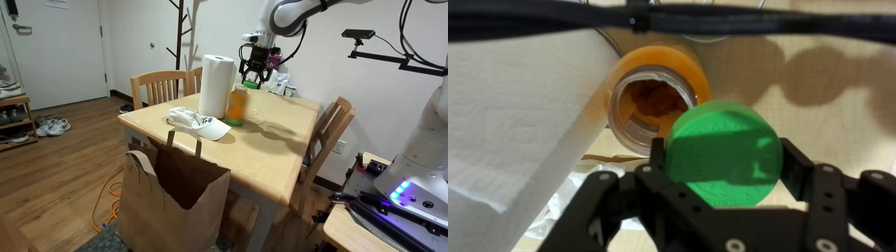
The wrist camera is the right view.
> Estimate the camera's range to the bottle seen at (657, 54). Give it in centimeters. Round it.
20 cm
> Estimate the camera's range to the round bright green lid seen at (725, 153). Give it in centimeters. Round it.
15 cm
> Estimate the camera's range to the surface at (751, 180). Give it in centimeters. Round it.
15 cm
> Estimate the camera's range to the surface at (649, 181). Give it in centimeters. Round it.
11 cm
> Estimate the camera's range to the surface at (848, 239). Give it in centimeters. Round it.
7 cm
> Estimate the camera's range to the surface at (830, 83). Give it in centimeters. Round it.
34 cm
